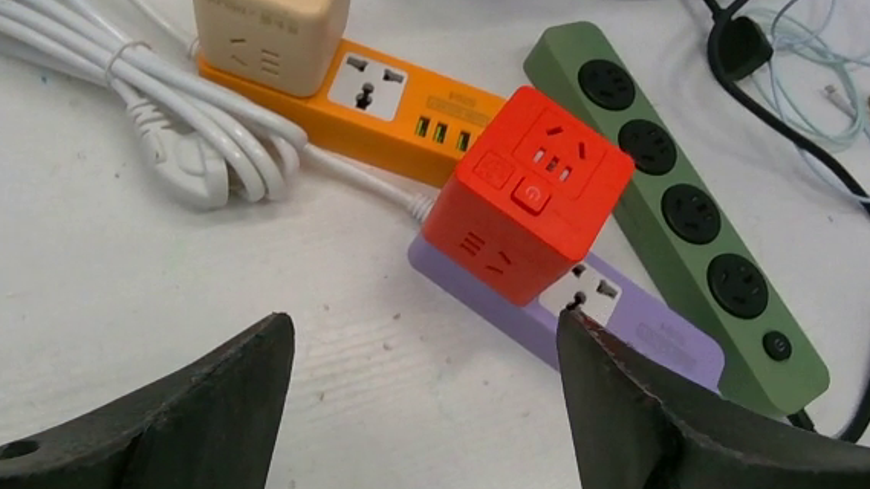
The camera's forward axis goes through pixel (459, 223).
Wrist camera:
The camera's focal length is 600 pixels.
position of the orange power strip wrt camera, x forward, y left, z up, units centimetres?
(29.3, 3.6, 5.5)
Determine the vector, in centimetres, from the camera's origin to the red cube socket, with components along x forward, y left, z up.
(22.0, -2.3, 0.5)
